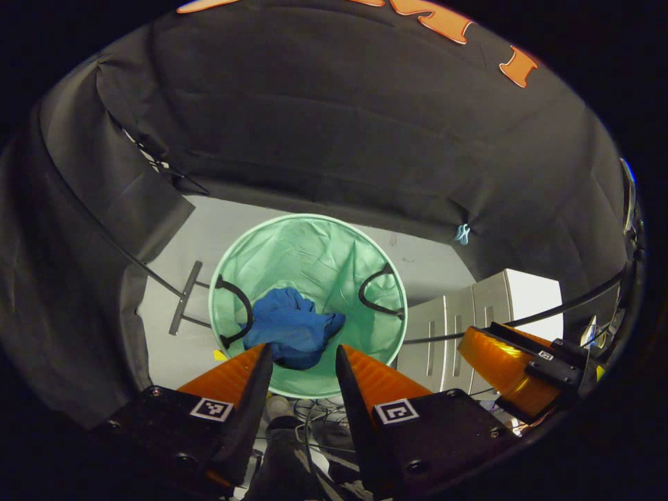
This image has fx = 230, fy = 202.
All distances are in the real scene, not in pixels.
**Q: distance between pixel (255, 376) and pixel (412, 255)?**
1104 mm.

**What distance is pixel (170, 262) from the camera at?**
707 mm.

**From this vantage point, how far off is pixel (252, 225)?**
892 mm.

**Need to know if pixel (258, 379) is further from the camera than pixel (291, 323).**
No.

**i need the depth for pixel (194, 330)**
616 mm.

